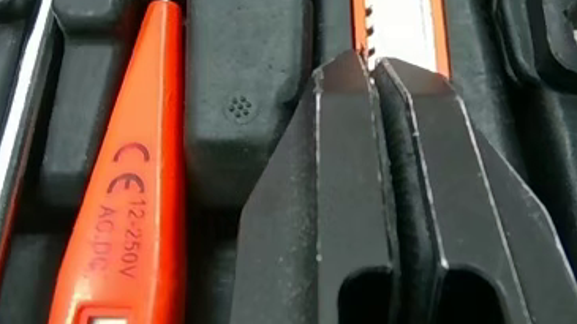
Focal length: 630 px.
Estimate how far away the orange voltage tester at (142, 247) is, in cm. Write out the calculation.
Actual size ≈ 1.7 cm
Edge pixels: (72, 236), (186, 255)
Size in pixels = √((186 − 72)² + (255 − 236)²) = 116 px
Depth = focal length × actual size ÷ size in pixels = 630 × 1.7 ÷ 116 = 9.2 cm
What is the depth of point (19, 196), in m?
0.099
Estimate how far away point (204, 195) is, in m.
0.101
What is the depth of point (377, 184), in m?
0.064
